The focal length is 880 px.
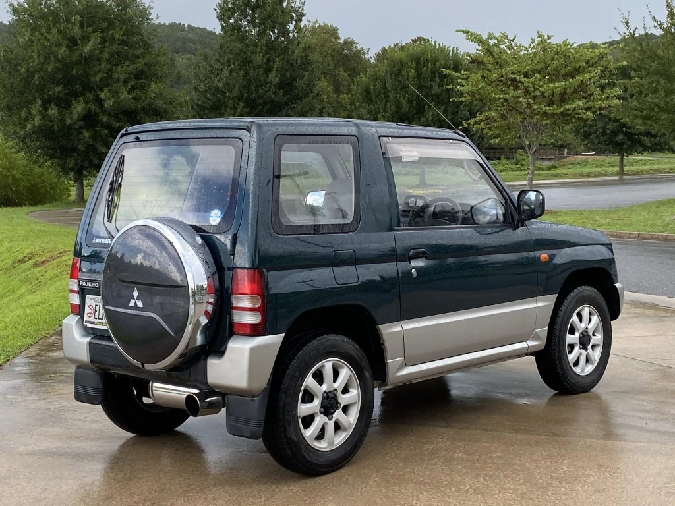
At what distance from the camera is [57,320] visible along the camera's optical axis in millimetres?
10672

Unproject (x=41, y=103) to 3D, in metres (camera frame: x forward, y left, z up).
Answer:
(36.28, 12.26, 6.18)

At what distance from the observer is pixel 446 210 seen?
18.2ft

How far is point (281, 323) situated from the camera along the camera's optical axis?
444 centimetres

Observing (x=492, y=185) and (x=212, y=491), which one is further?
(x=492, y=185)

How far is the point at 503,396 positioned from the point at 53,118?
32606 mm

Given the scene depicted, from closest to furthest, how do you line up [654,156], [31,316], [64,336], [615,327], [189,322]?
[189,322] < [64,336] < [615,327] < [31,316] < [654,156]

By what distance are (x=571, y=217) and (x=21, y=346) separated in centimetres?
1717

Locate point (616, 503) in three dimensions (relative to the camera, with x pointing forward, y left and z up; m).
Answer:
(4.24, -1.35, -1.21)

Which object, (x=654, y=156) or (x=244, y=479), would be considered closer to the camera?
(x=244, y=479)

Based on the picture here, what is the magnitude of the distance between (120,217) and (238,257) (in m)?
1.03

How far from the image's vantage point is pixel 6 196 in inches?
1531

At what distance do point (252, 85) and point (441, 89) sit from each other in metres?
16.3

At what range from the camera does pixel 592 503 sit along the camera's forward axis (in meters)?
4.25

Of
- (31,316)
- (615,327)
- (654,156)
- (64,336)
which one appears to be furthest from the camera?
(654,156)

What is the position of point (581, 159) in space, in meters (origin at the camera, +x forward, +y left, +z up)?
(67.25, -18.74, 7.21)

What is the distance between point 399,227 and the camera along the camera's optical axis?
5145 millimetres

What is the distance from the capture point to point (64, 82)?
3678 centimetres

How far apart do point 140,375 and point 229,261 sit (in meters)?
0.89

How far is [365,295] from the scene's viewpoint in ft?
15.9

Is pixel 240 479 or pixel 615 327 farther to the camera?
pixel 615 327

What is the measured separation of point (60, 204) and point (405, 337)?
34.2 meters

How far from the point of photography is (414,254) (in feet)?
16.9
